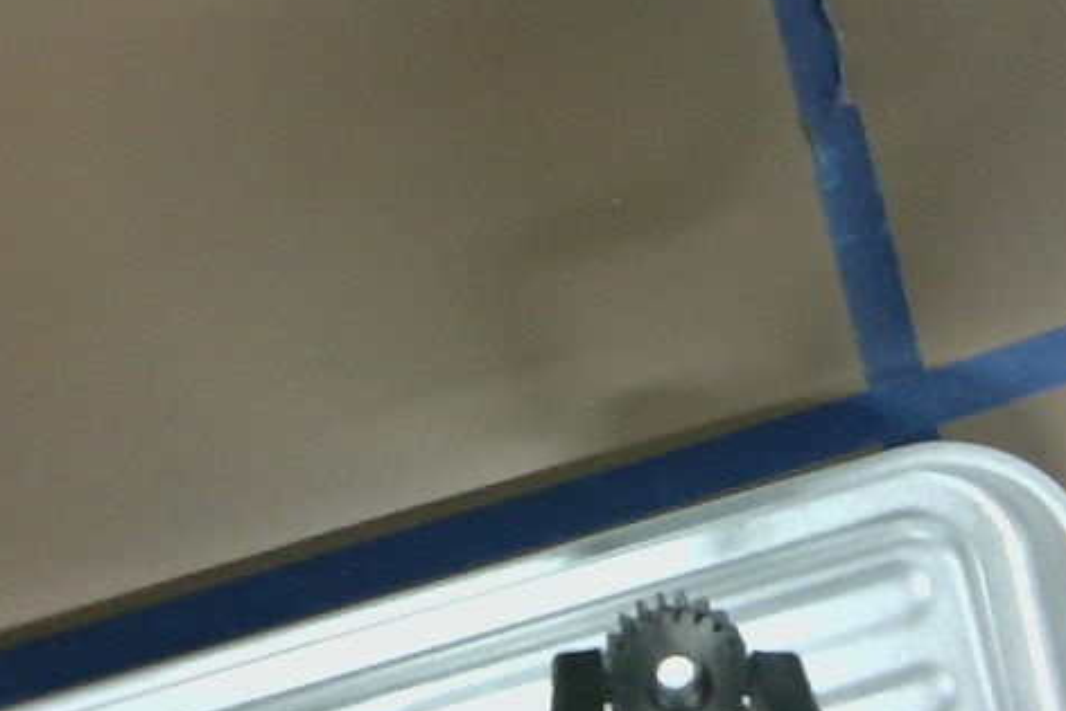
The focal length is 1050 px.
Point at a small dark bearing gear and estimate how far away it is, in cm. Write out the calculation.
Pixel: (671, 657)
Edges: (610, 674), (746, 674)
Size in pixels = 746 - 610 = 136 px
Actual size ~ 2.0 cm
Distance from the camera = focal length * actual size / size in pixels = 1050 * 2.0 / 136 = 15.4 cm
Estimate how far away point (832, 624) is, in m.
0.186
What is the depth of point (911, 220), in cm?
17.7
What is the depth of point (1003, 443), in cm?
18.4
